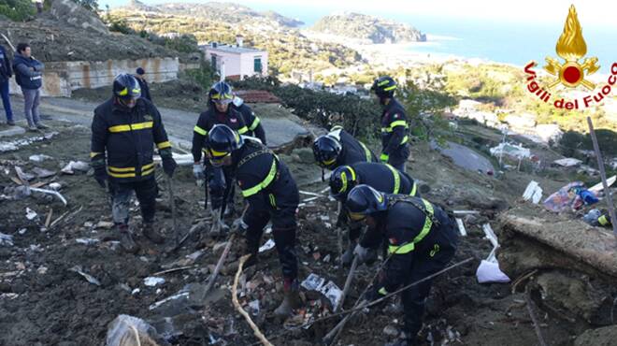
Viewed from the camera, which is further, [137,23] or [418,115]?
[137,23]

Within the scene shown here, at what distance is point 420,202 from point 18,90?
12269mm

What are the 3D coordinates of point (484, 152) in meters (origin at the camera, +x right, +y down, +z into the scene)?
(14.56, -1.66, 37.00)

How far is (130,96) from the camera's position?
194 inches

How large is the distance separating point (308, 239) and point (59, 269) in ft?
9.54

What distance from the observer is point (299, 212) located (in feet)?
21.5

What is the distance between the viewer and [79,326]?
13.7ft

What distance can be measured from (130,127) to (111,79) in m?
11.1

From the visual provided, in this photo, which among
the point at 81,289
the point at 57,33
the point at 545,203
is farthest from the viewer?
the point at 57,33

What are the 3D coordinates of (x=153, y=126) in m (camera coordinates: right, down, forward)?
(-1.88, -0.56, 5.45)

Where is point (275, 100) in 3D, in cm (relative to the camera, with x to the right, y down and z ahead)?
(-127, -278, 1720)

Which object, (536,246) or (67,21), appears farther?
(67,21)

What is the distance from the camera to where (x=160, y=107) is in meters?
14.2

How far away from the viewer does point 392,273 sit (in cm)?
366

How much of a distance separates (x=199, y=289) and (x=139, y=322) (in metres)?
1.25

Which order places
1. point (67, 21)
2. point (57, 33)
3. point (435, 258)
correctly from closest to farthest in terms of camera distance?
point (435, 258) → point (57, 33) → point (67, 21)

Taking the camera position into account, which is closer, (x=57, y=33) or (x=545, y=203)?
(x=545, y=203)

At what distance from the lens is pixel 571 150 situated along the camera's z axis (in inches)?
1672

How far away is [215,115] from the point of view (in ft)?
18.8

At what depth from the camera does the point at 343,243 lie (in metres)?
5.95

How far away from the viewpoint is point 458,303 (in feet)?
15.1

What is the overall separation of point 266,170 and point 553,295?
8.89ft

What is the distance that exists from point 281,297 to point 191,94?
1271 cm
